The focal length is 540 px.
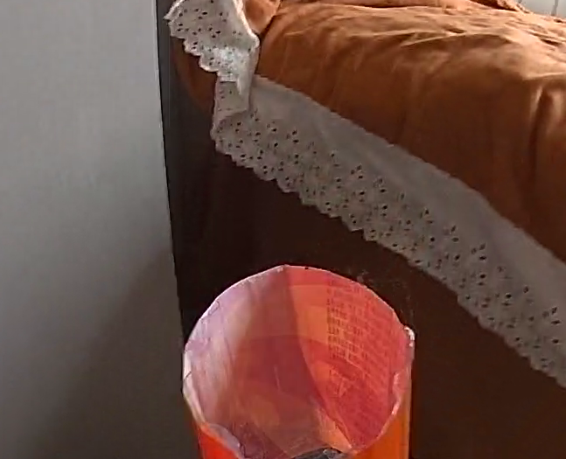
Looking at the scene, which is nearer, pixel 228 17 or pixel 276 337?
pixel 276 337

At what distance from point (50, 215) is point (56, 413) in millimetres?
165

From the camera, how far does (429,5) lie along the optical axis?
65.3 centimetres

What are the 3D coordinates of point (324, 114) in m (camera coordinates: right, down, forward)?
(0.033, -0.098, 0.450)

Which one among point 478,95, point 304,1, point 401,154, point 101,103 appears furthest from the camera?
point 304,1

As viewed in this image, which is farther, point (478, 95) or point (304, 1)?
point (304, 1)

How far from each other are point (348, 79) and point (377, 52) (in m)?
0.035

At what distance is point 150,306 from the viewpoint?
1.386 feet

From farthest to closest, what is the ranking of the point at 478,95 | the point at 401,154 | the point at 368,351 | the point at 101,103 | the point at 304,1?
the point at 304,1, the point at 401,154, the point at 478,95, the point at 101,103, the point at 368,351

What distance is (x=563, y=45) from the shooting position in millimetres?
513

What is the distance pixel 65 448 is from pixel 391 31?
18.07 inches

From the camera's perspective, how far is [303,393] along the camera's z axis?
0.101 metres

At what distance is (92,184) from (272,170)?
0.190m

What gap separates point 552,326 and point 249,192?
32.7cm

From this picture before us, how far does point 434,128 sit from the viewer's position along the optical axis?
38.3 centimetres

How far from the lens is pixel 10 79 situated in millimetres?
280

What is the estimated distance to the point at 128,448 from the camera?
1.491 ft

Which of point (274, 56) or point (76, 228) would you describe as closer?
point (76, 228)

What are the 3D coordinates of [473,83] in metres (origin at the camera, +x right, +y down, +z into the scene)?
(0.136, -0.113, 0.371)

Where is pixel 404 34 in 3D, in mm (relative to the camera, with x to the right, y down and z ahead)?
(102, -175, 445)

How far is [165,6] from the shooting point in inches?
19.49

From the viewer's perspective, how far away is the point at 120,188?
1.195ft

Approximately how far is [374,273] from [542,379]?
0.551ft
